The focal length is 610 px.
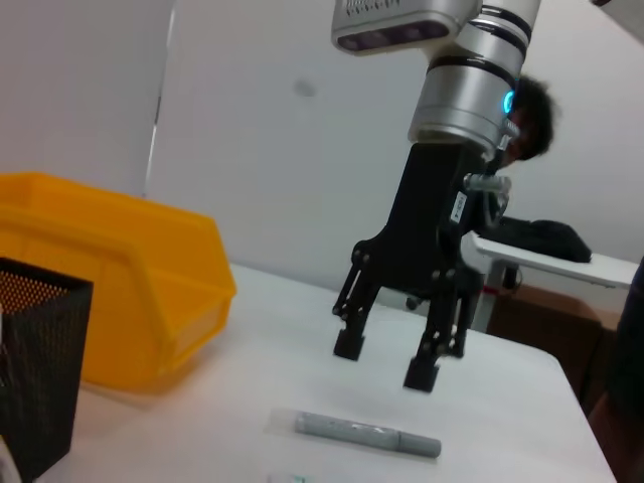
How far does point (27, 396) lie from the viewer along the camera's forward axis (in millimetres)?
313

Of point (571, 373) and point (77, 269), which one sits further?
point (571, 373)

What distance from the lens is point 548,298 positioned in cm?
280.4

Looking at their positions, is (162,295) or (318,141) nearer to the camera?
(162,295)

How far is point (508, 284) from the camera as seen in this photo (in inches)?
94.72

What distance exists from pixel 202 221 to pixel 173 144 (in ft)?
1.167

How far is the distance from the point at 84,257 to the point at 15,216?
56 millimetres

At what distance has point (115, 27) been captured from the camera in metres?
0.719

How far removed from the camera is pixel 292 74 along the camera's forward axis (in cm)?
83.4

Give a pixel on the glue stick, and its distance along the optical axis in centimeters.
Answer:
(367, 436), 45.8 centimeters

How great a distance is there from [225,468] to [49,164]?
0.417 metres

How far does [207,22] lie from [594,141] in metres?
2.272

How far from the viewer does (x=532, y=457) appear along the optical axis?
0.502m

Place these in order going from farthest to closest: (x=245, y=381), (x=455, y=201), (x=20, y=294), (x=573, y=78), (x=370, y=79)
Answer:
(x=573, y=78), (x=370, y=79), (x=245, y=381), (x=455, y=201), (x=20, y=294)

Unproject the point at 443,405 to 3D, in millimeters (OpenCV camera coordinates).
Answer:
(116, 147, 561)

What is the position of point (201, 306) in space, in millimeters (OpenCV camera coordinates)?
(-92, 51, 499)

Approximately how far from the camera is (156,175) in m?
0.882

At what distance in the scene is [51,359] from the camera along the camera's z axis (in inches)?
12.84
